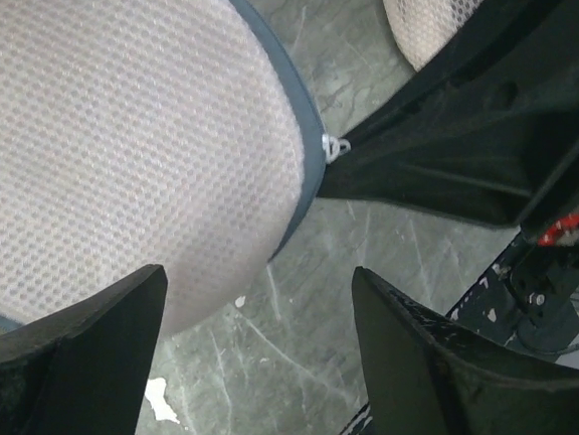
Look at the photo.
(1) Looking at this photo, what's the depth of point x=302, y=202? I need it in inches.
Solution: 6.3 in
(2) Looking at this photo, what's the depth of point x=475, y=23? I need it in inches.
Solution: 5.4 in
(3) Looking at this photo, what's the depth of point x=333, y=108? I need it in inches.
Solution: 12.8 in
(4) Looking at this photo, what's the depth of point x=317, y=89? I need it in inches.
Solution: 12.6 in
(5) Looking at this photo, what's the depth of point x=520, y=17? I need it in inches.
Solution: 4.9 in
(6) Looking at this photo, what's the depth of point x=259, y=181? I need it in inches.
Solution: 6.3 in
